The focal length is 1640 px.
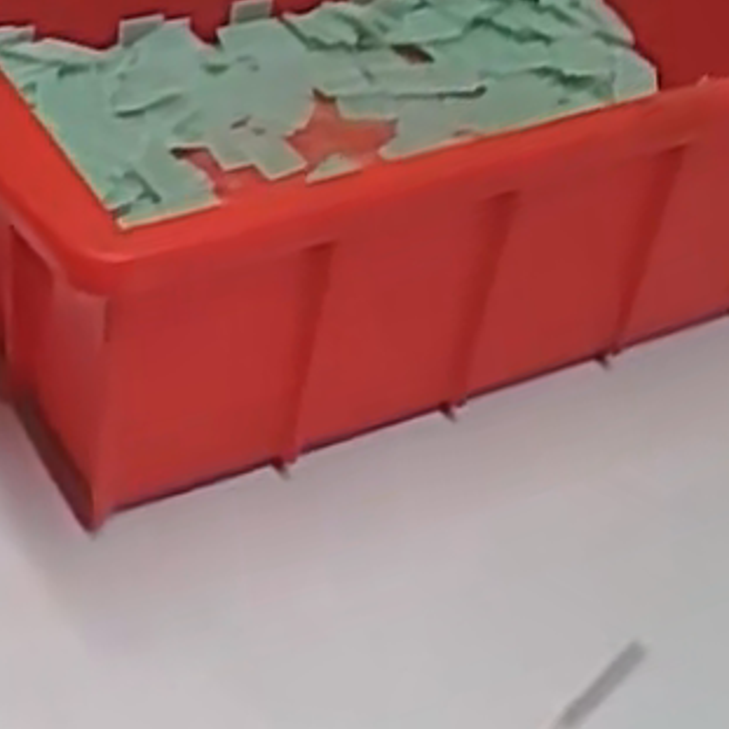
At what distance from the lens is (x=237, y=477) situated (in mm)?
281

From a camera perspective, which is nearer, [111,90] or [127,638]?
[127,638]

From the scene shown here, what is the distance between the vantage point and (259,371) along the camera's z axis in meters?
0.257

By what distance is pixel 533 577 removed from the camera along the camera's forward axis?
0.274m

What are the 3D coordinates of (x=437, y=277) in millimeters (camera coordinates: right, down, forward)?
(12, -14, 264)

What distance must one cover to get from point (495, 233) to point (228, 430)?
54 millimetres

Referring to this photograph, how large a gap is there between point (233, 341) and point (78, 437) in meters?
0.030

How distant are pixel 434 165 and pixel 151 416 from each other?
0.058m

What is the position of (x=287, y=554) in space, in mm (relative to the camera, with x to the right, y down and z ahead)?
(-13, 31, 273)

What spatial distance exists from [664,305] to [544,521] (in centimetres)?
5.8

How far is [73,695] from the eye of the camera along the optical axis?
246 millimetres

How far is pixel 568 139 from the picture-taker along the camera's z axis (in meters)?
0.261

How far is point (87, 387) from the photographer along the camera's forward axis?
245 millimetres

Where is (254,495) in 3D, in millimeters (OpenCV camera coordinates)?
(-19, 23, 282)

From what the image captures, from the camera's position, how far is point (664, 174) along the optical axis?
0.282 metres

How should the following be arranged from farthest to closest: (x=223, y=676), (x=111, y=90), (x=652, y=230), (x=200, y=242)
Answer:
(x=111, y=90) → (x=652, y=230) → (x=223, y=676) → (x=200, y=242)

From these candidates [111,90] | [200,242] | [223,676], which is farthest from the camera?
[111,90]

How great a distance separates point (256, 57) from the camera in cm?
36.3

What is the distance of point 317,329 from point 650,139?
0.065 meters

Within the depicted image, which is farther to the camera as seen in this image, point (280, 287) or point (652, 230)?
point (652, 230)

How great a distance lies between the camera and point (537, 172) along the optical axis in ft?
0.854

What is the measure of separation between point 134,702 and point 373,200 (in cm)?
8.3

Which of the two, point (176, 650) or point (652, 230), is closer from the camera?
point (176, 650)
